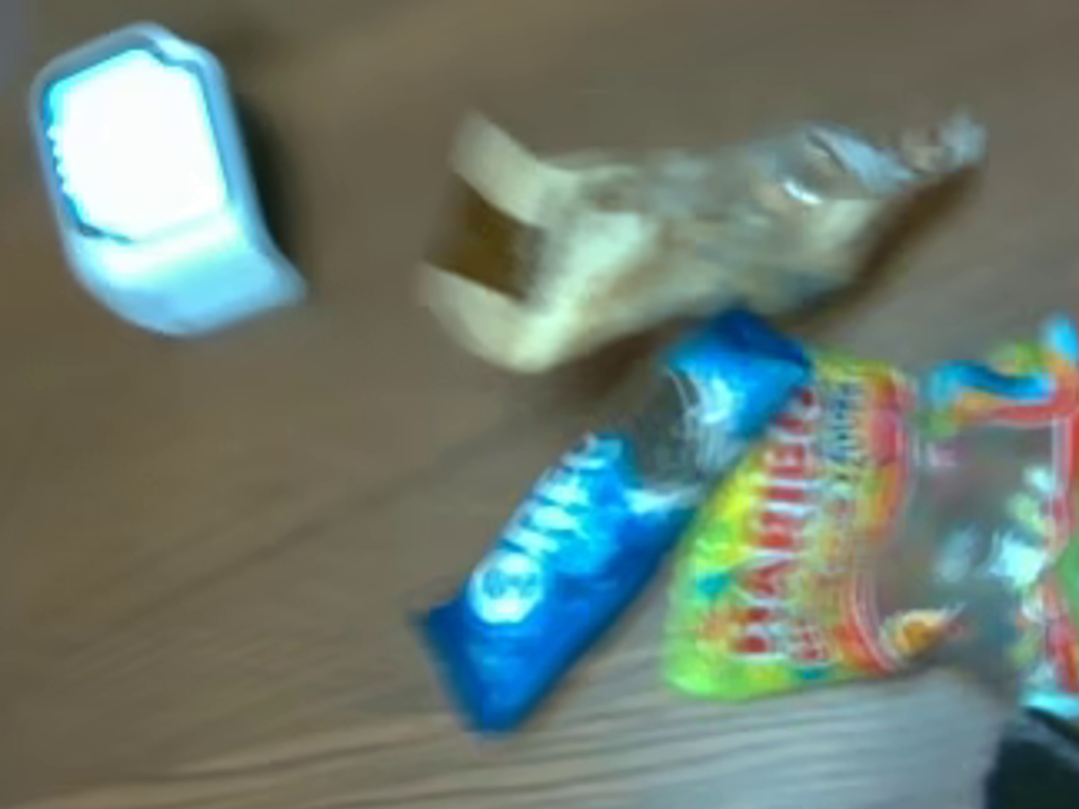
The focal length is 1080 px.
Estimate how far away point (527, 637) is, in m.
0.420
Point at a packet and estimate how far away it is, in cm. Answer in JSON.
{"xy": [604, 511], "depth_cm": 42.4}
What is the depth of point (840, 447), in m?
0.399
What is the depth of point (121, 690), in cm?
51.9
